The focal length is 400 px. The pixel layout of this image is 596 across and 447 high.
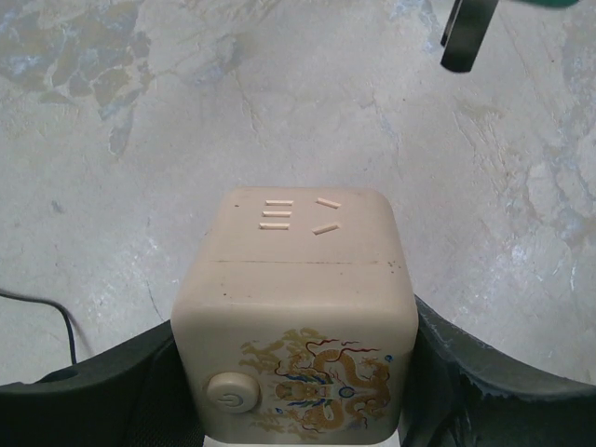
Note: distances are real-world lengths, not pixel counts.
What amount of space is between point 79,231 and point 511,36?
1.129 feet

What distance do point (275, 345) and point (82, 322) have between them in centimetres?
23.5

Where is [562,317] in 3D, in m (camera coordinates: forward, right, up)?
(0.264, 0.187, -0.066)

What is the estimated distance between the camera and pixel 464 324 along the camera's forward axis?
0.27 m

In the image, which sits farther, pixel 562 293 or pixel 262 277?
pixel 562 293

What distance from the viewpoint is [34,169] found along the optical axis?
291mm

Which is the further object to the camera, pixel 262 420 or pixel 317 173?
pixel 317 173

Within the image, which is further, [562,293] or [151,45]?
[151,45]

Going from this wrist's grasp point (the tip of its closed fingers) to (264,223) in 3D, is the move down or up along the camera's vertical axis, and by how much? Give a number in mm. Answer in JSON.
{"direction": "up", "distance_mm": 26}

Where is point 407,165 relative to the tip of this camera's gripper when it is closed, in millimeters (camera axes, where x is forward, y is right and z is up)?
(133, 73, 67)

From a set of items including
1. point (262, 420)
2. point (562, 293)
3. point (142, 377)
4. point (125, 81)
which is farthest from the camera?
point (125, 81)

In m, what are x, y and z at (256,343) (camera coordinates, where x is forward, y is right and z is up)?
(0.091, -0.009, -0.027)

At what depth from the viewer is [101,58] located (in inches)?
11.79

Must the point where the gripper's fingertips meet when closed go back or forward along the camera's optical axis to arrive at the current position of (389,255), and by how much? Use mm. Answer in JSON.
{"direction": "back", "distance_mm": 47}

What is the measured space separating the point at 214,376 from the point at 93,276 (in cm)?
21.8

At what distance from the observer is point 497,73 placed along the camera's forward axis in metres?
0.29

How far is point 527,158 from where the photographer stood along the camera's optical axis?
279mm

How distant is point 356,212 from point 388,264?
23 mm

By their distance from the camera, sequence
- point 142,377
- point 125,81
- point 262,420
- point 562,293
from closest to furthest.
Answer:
point 142,377 → point 262,420 → point 562,293 → point 125,81

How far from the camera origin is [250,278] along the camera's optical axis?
0.311 ft

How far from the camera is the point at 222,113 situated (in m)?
0.29

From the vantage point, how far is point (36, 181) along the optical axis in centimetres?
29.0

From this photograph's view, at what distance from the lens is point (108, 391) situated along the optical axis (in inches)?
2.63

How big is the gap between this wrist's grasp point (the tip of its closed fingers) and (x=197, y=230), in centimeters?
15.4

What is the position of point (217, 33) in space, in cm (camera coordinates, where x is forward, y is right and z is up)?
(29.9, -5.8, 13.9)

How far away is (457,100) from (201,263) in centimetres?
25.4
